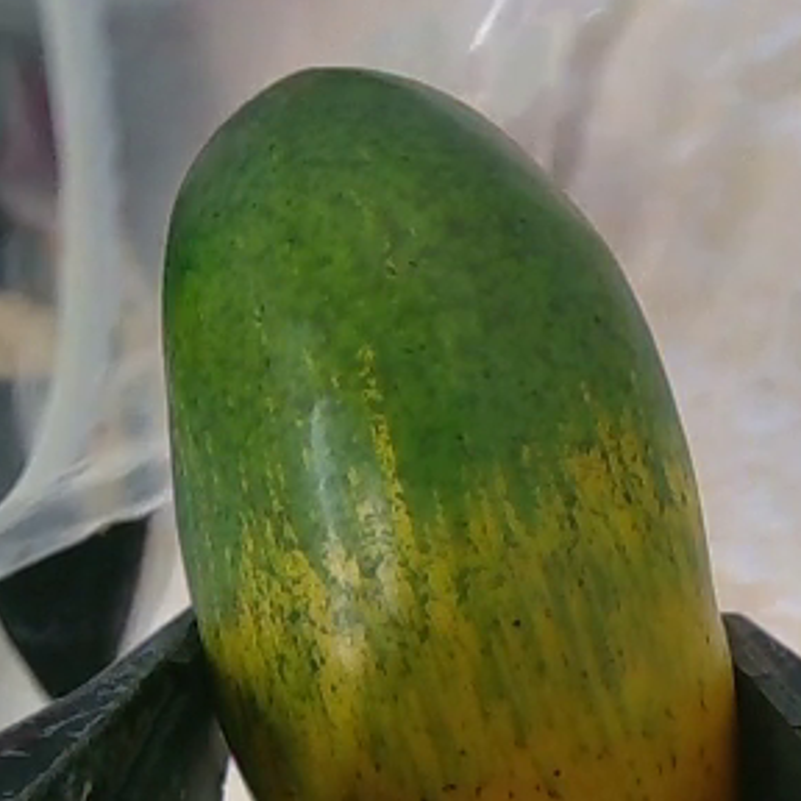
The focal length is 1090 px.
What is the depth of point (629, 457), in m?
0.109
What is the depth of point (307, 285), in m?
0.108
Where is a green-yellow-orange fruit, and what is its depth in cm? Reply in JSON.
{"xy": [443, 540], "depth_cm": 10.1}
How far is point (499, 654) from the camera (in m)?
0.100
